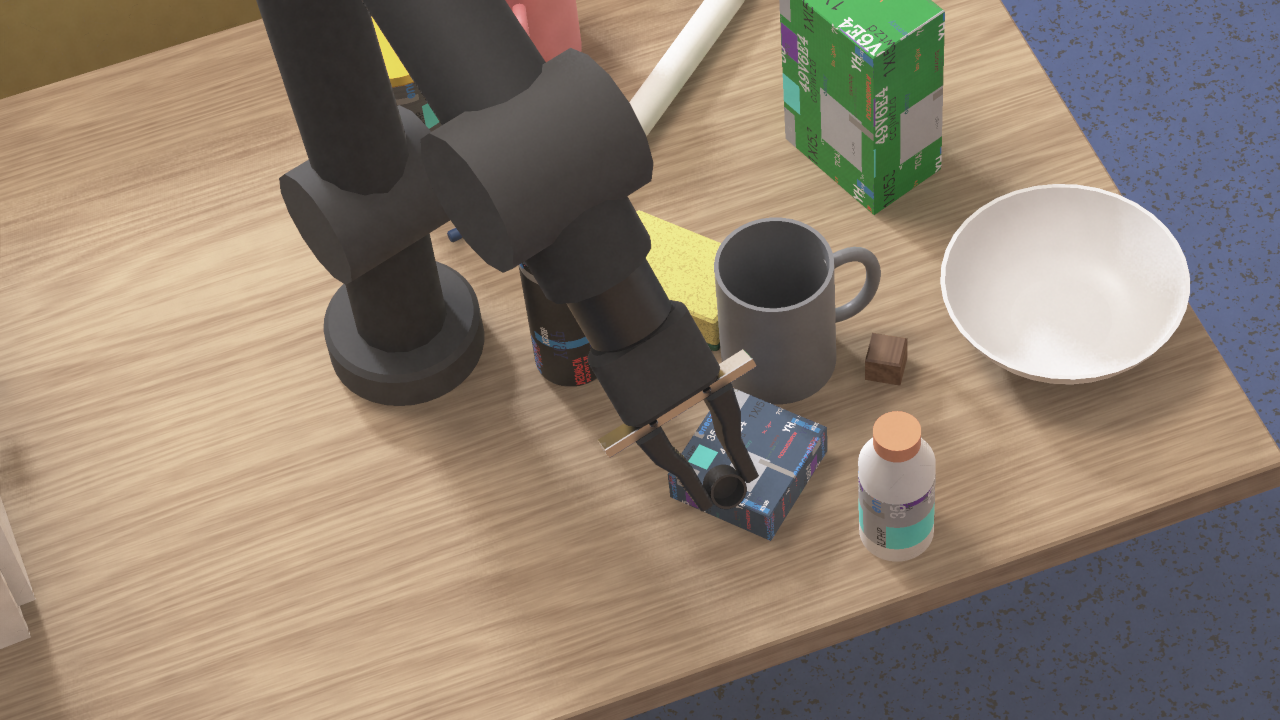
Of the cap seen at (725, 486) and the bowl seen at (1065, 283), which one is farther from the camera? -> The bowl
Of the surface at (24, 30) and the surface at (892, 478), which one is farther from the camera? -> The surface at (24, 30)
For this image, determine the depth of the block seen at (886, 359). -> 1.86 m
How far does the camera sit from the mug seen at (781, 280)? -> 1.88 m
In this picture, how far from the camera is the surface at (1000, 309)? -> 1.90 m
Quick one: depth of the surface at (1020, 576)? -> 1.81 m
